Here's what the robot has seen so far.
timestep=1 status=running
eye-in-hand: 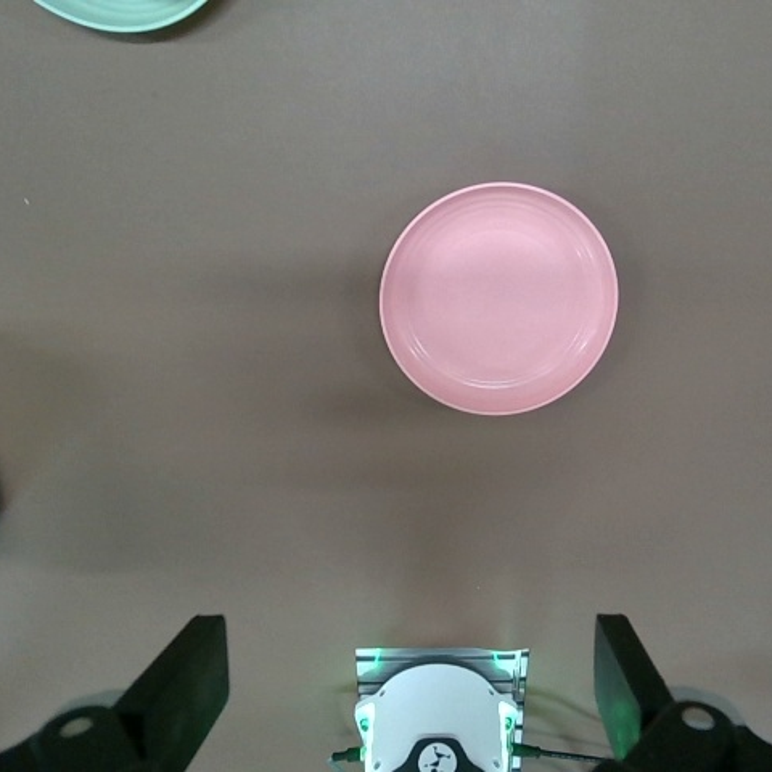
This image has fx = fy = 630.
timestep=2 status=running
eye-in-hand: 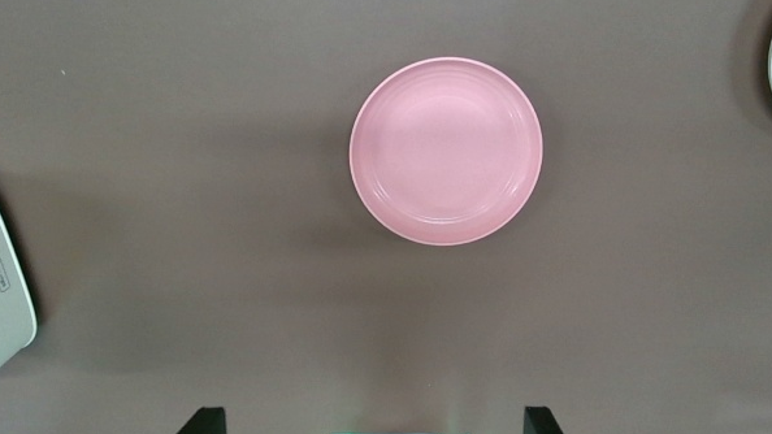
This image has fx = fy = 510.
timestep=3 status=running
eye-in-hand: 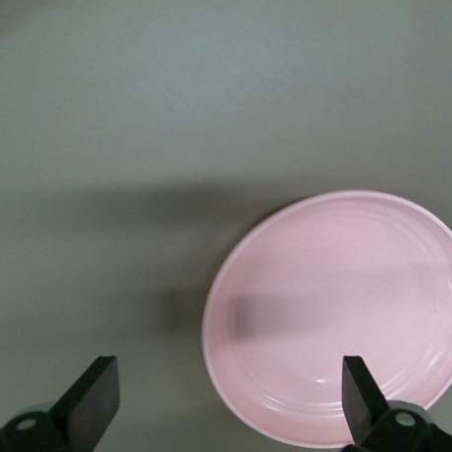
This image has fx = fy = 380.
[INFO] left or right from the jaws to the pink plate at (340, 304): right
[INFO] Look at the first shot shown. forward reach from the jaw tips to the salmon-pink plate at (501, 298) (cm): 38.7
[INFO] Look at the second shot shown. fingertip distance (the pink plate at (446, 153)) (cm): 40.4
